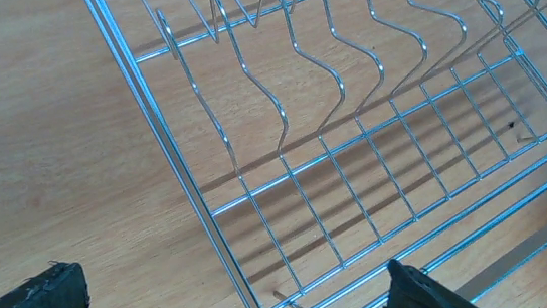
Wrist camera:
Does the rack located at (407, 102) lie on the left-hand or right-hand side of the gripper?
Right, I think.

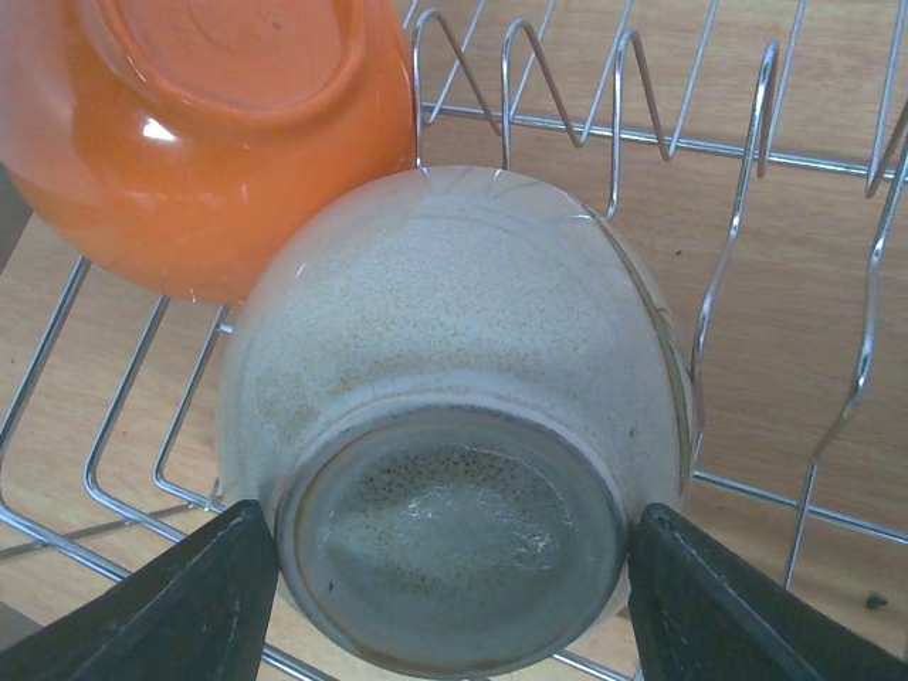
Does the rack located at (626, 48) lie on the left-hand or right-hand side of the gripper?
Right, I think.

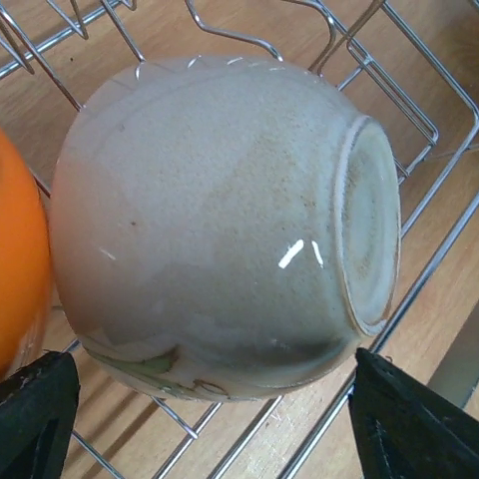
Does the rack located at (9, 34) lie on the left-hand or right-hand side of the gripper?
Left, I think.

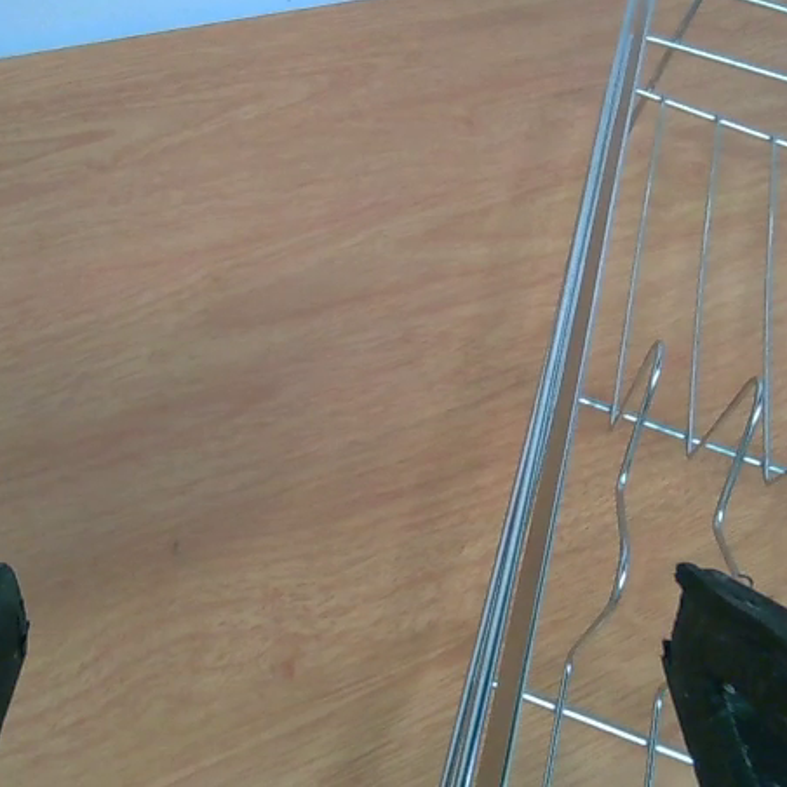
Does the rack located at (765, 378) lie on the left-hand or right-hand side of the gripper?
Right, I think.

